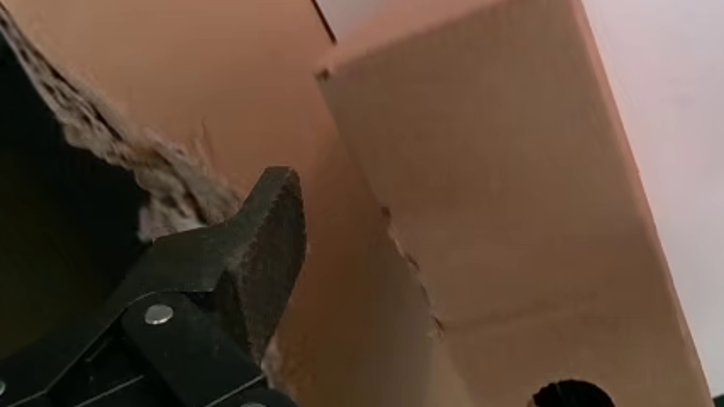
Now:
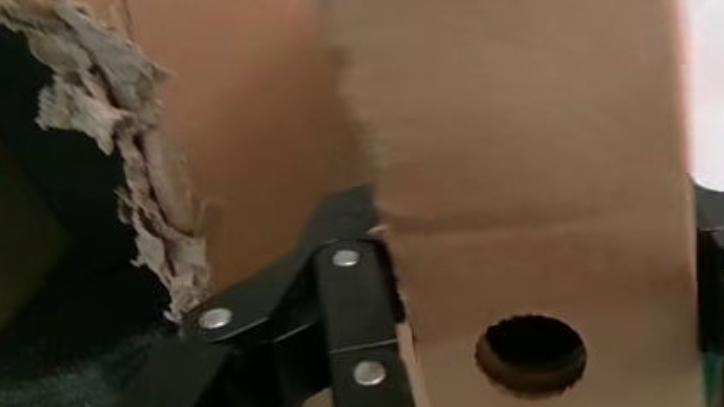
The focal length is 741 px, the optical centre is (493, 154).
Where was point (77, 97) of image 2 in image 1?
[171, 216]
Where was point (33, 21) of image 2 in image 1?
[141, 161]
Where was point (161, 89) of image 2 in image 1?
[234, 206]
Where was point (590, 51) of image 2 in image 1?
[563, 187]
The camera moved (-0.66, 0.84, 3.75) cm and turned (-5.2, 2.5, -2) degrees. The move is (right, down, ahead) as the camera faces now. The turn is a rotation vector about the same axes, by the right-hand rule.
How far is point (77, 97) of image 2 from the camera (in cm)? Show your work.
Match in image 1: (171, 216)
Lens distortion: small
Corrected for the turn = (171, 216) rotated by (5.2, -2.5, 2) degrees = (132, 137)
Parallax in x = 132 − 77 = 55 px
Pixels from centre = 132 − 493 = -361 px
Depth = (focal length × move right − pixels from centre × move ahead) / parallax = (741 × (-0.66) − (-361) × 3.75) / 55 = (-489.06 − (-1353.75)) / 55 = 864.69 / 55 = 15.7 cm
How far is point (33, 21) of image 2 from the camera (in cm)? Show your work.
Match in image 1: (141, 161)
Lens distortion: small
Corrected for the turn = (141, 161) rotated by (5.2, -2.5, 2) degrees = (100, 80)
Parallax in x = 100 − 33 = 67 px
Pixels from centre = 100 − 493 = -393 px
Depth = (focal length × move right − pixels from centre × move ahead) / parallax = (741 × (-0.66) − (-393) × 3.75) / 67 = (-489.06 − (-1473.75)) / 67 = 984.69 / 67 = 14.7 cm
